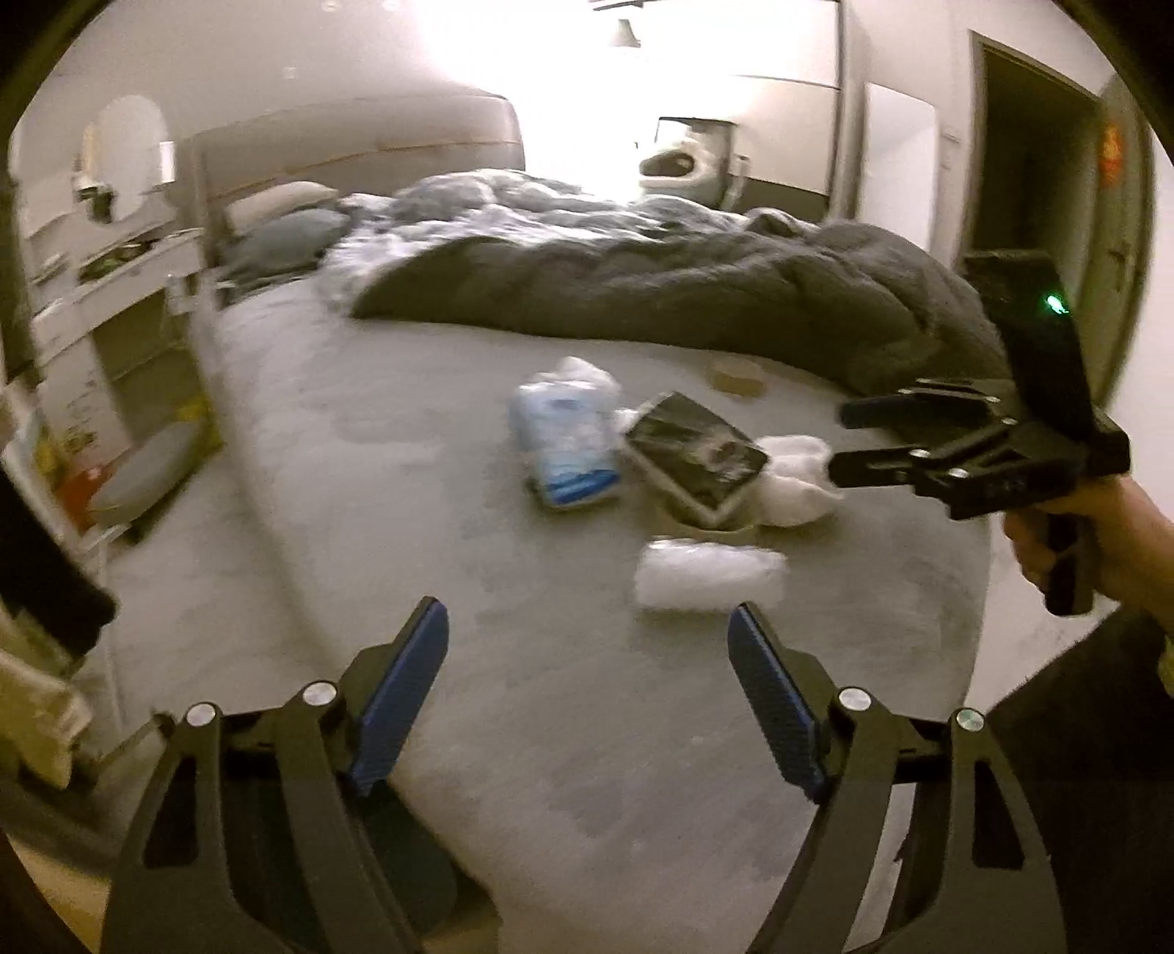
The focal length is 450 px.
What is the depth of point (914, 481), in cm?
15.6
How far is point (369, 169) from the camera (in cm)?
125.9
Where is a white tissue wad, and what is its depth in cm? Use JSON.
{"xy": [679, 574], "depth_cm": 18.4}
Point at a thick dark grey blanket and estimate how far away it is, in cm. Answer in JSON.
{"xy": [845, 303], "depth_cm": 33.4}
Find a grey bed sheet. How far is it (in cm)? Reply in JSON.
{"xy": [588, 756], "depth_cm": 15.4}
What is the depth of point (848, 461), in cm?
18.0
